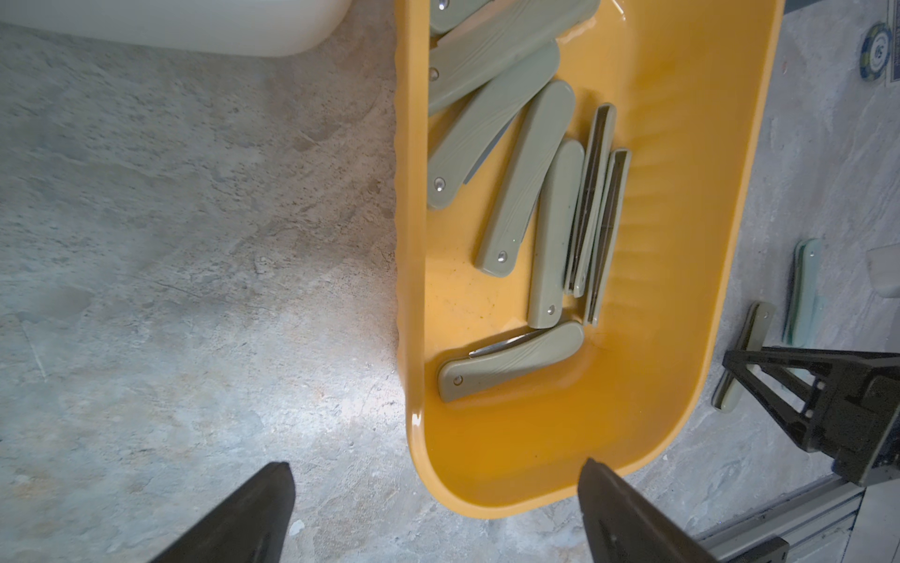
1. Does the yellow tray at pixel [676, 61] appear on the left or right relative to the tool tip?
right
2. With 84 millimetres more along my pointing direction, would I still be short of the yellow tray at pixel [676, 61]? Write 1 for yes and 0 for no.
1
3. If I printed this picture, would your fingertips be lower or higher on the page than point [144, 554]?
higher
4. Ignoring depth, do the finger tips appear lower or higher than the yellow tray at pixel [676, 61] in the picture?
lower
